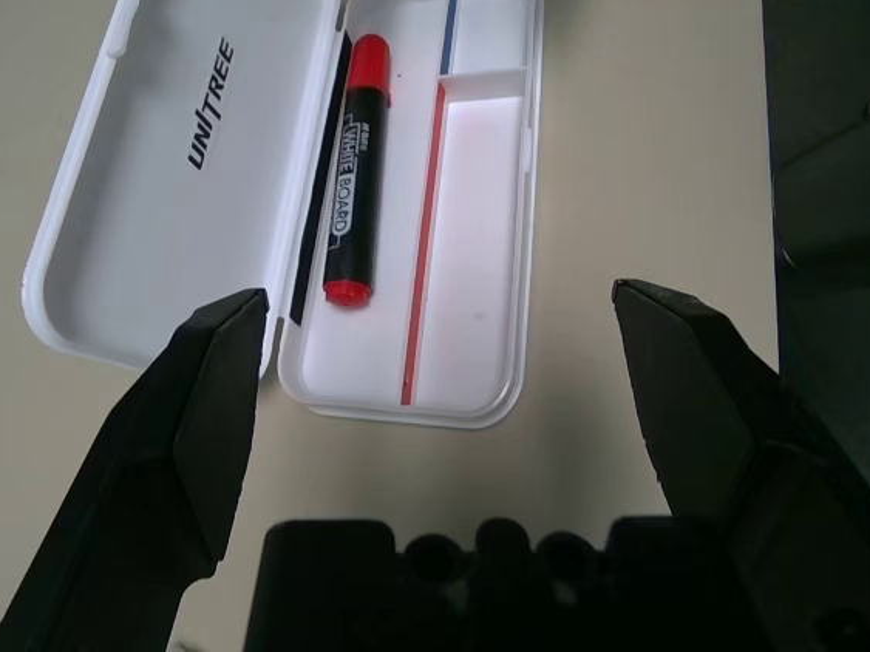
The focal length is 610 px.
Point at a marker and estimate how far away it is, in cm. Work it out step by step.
Pixel: (350, 274)
Opposite edges: (337, 168), (380, 172)
Size in pixels = √((380 − 337)² + (172 − 168)²) = 43 px
Physical size ≈ 1.7 cm
Depth = focal length × physical size ÷ size in pixels = 610 × 1.7 ÷ 43 = 24.1 cm
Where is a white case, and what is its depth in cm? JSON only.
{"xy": [146, 238], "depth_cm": 19.2}
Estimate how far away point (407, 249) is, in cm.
23.2
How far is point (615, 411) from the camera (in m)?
0.192
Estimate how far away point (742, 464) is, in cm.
7.6
